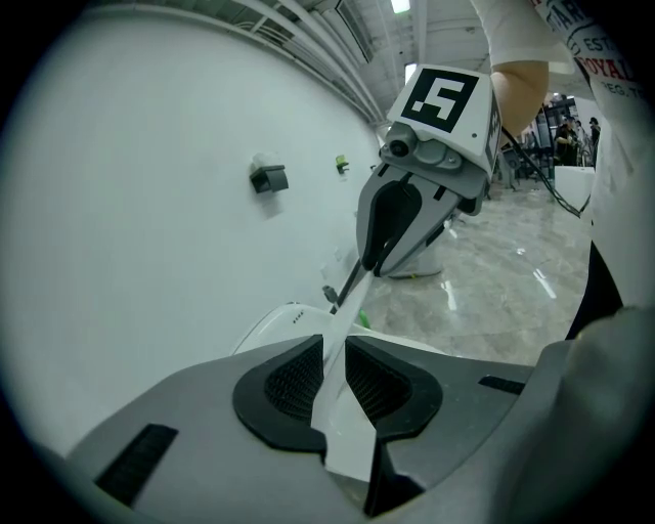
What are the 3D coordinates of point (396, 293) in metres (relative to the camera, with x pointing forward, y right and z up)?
(1.163, 0.516, -0.257)

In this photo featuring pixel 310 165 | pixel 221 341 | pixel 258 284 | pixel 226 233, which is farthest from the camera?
pixel 310 165

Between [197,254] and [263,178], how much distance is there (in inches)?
18.59

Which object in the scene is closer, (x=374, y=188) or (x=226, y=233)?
(x=374, y=188)

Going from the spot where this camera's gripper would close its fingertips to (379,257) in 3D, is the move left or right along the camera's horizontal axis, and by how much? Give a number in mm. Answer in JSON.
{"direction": "right", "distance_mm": 37}

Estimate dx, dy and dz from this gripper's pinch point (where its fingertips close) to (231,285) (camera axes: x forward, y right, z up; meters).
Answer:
(0.479, -0.431, -0.049)

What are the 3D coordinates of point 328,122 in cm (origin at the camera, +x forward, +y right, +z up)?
(148.9, -4.1, 166.4)

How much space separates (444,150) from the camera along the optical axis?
0.09 metres

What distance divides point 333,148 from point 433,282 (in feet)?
5.51

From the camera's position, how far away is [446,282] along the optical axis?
102.1 centimetres

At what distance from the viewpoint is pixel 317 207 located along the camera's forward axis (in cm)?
117.0

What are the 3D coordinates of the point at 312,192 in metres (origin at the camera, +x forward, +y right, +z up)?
(1.128, -0.144, 0.523)

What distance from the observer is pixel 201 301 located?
472 millimetres

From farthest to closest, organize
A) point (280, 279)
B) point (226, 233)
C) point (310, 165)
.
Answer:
point (310, 165) → point (280, 279) → point (226, 233)

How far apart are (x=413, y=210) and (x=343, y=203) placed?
5.051 feet

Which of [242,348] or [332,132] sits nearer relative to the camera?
[242,348]

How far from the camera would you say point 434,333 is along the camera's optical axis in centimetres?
75.0

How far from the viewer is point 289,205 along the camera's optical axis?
91.5 cm

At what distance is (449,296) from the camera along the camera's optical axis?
2.979ft

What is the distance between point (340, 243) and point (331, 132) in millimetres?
1362

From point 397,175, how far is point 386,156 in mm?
24

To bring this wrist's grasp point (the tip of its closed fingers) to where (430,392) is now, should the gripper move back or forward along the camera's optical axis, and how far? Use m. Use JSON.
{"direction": "back", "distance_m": 0.067}

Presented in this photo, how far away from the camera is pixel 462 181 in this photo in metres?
0.09

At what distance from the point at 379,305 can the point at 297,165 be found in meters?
1.21

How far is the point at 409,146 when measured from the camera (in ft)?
0.34

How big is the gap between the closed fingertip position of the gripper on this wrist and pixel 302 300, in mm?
866

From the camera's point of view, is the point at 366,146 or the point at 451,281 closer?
the point at 451,281
